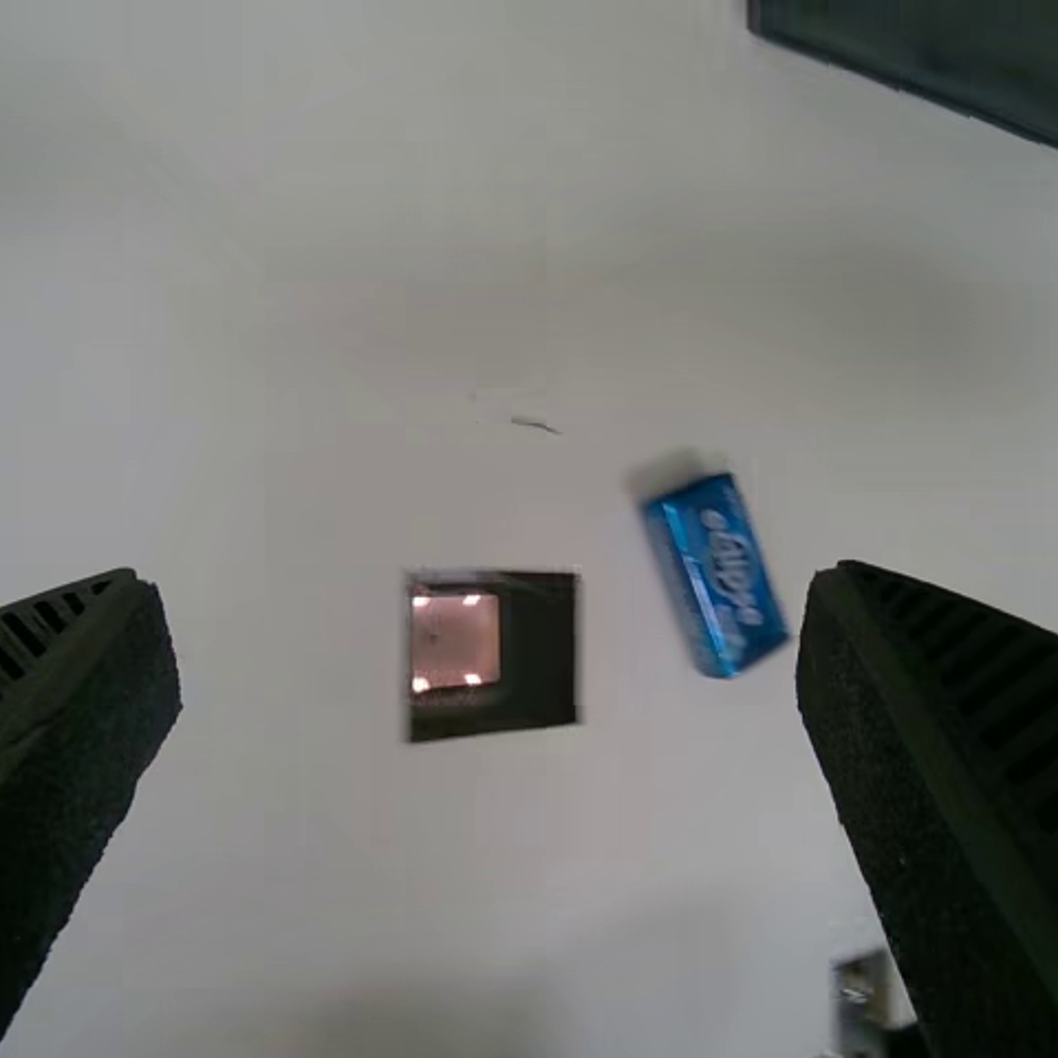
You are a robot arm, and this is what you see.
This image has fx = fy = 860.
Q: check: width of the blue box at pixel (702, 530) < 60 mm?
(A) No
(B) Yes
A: (B)
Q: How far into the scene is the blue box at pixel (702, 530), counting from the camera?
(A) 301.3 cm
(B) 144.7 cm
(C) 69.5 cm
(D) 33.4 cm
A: (D)
